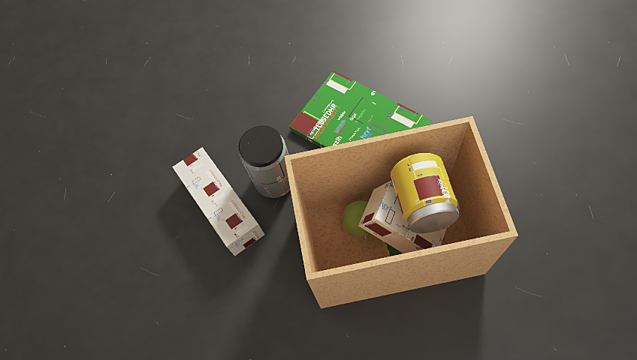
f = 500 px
camera range to the jar at pixel (424, 193) (cm) = 72.5
distance camera to the book at pixel (351, 114) (cm) = 103.5
sensor-to-box at pixel (218, 202) distance (cm) = 93.0
the spot at (365, 252) distance from lens (cm) = 92.4
larger camera distance the spot at (380, 282) or the spot at (359, 135) = spot at (359, 135)
the spot at (466, 199) depth (cm) = 88.0
